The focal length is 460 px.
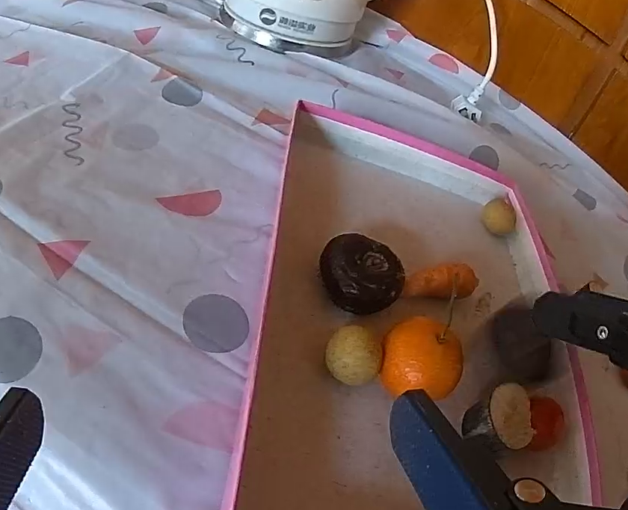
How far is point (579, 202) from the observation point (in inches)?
16.34

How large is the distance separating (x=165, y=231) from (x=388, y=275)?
0.384ft

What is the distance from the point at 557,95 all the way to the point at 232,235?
0.479 m

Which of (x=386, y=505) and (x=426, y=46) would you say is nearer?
(x=386, y=505)

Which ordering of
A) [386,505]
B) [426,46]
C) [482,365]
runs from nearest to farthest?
[386,505] < [482,365] < [426,46]

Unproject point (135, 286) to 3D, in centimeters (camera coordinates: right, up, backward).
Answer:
(-8.3, -1.5, -20.3)

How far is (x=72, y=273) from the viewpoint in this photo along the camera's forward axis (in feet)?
0.634

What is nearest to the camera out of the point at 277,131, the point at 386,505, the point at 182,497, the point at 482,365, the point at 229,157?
the point at 182,497

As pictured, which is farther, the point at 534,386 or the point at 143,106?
the point at 143,106

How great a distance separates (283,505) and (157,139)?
0.758ft

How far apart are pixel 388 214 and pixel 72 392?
0.219m

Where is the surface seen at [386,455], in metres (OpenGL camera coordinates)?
(0.035, -0.088, -0.191)

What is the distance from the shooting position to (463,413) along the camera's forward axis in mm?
220

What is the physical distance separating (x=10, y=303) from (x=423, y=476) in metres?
0.180

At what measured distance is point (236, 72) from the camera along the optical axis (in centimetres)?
36.0

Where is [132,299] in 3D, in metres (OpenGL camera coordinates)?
(-0.082, -0.021, -0.197)

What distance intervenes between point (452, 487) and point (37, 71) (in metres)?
0.376

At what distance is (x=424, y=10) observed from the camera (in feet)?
1.661

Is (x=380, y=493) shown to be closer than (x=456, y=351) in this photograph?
Yes

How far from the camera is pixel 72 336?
0.174m

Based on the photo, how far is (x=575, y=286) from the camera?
356 mm

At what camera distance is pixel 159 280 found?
0.210m

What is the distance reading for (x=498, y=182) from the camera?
1.126 feet
